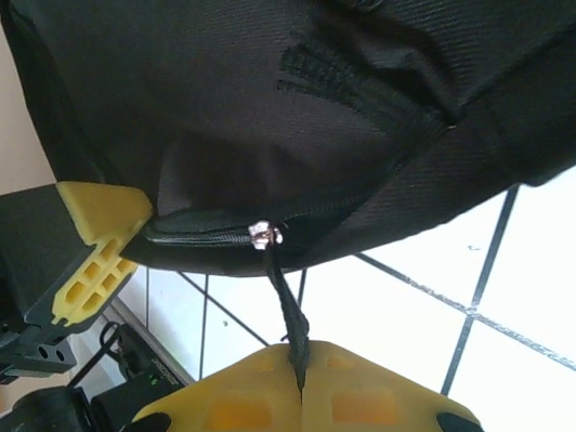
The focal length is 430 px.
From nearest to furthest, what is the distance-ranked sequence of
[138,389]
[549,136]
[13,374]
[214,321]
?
1. [549,136]
2. [13,374]
3. [214,321]
4. [138,389]

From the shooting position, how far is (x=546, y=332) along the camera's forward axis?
0.557ft

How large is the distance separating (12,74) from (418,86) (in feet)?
1.759

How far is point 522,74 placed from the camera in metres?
0.113

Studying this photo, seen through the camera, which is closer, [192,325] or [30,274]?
[30,274]

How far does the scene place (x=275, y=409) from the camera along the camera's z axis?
6.6 centimetres

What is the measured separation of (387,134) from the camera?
0.464 ft

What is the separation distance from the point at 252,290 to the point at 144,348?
8.45 inches

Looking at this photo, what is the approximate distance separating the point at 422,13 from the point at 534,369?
14.8 cm

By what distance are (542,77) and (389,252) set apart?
122 millimetres

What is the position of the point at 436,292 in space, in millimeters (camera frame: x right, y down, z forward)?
(71, 36, 202)

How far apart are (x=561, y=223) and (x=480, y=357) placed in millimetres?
72

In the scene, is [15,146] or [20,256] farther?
[15,146]

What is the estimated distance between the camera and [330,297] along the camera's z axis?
253mm

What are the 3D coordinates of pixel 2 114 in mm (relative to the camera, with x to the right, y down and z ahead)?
(-345, -123, 514)

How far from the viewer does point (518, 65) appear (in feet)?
0.373

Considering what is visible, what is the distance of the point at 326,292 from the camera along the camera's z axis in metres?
0.255

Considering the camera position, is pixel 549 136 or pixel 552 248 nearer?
pixel 549 136

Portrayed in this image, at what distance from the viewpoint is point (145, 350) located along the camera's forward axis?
1.489 feet

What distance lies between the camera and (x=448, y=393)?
20.7cm

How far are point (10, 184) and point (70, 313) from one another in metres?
0.457

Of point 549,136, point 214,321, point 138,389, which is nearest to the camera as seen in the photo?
point 549,136

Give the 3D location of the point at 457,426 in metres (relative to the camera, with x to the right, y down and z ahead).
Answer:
(0.024, 0.030, 0.060)
